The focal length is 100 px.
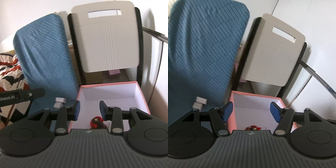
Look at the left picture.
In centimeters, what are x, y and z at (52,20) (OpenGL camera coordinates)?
(-15.5, 29.8, -36.1)

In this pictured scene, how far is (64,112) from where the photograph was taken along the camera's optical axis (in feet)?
0.266

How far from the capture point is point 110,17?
1.102 ft

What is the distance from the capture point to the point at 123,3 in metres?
0.285

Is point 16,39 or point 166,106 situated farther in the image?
point 16,39

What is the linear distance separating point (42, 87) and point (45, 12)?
106.7 cm

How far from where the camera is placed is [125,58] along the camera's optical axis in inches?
16.72

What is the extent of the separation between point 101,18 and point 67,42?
20.3 centimetres

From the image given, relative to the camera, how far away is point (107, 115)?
87 mm

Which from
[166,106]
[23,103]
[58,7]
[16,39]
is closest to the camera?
[166,106]

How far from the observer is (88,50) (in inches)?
17.04

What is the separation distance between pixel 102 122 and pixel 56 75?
34.6 centimetres

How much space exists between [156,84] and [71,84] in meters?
0.479

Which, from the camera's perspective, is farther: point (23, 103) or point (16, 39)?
point (23, 103)

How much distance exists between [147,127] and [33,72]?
61.4cm

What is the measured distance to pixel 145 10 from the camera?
32.4 centimetres

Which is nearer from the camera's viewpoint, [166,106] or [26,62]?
[166,106]

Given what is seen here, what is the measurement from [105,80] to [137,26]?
0.964 metres

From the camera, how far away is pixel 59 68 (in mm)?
488

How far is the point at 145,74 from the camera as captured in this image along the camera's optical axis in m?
0.511

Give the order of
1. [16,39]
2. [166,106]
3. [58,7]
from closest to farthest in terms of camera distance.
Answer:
[166,106]
[16,39]
[58,7]

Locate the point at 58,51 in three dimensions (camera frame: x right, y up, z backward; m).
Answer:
(-0.128, 0.160, -0.438)

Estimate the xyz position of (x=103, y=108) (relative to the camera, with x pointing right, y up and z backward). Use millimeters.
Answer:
(21, -26, -99)
